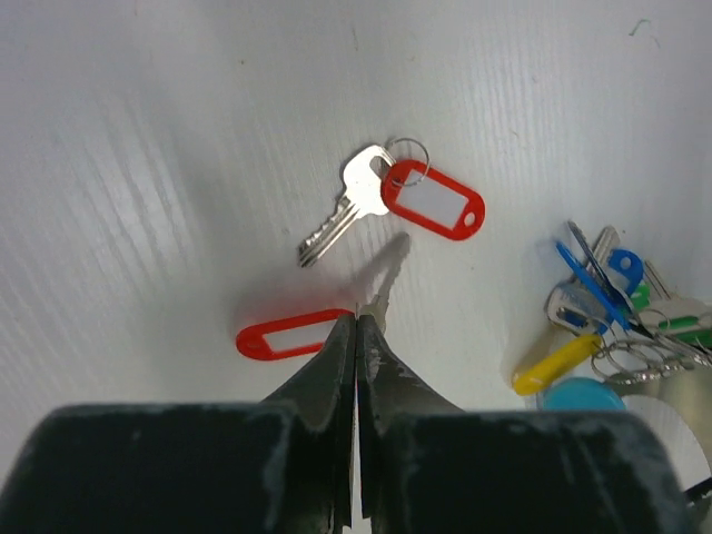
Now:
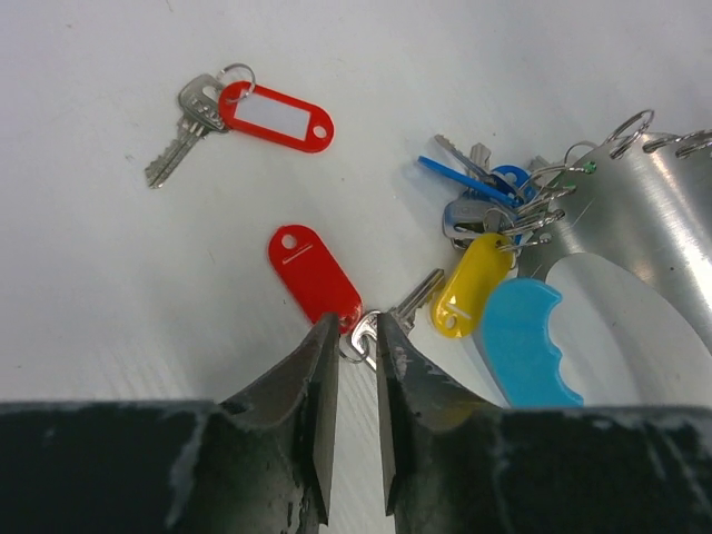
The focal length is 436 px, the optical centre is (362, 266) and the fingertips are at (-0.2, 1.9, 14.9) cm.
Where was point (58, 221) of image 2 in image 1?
[213, 294]
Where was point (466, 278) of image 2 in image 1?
[554, 361]
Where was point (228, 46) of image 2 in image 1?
[405, 106]
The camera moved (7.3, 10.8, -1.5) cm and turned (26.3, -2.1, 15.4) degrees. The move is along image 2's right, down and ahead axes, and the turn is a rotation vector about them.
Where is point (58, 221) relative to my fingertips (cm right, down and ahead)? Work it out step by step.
Match in image 1: (213, 294)
Lens distortion: small
With the camera's turn undone = (213, 294) rotated by (-26.3, 2.1, -15.4) degrees = (251, 559)
Shift in y = 559 - 221 = 338 px
Pixels from centre = 559 - 266 = 293 px
Depth = (focal length · move down - pixels from centre · move ahead) / shift = (436 · 10.8 - 293 · (-1.5)) / 338 = (4708.8 - (-439.5)) / 338 = 5148.3 / 338 = 15.2 cm
Right of the camera ≈ -10.8 cm
Down from the camera ≈ -1.6 cm
From the fingertips = (right, down, depth) - fingertips = (-10.8, -1.6, 15.2) - (-0.2, 1.9, 14.9) = (-10.6, -3.5, 0.3) cm
If I closed now, would that point be between the fingertips? no
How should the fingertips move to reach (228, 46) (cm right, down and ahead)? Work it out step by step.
Match in image 1: (405, 106)
Lens distortion: small
With the camera's turn undone = (405, 106) rotated by (-26.3, 2.1, -15.4) degrees = (403, 303)
Shift in y = 303 - 46 = 257 px
Pixels from centre = 303 - 266 = 37 px
Depth = (focal length · move down - pixels from centre · move ahead) / shift = (436 · 10.8 - 37 · (-1.5)) / 257 = (4708.8 - (-55.5)) / 257 = 4764.3 / 257 = 18.5 cm
Right of the camera = (x - centre x) · depth / focal length = (228 - 362) · 18.5 / 436 = -5.7 cm
Down from the camera = (y - centre y) · depth / focal length = (46 - 266) · 18.5 / 436 = -9.3 cm
From the fingertips = (right, down, depth) - fingertips = (-5.7, -9.3, 18.5) - (-0.2, 1.9, 14.9) = (-5.5, -11.2, 3.6) cm
If I closed now, would that point be between the fingertips? no
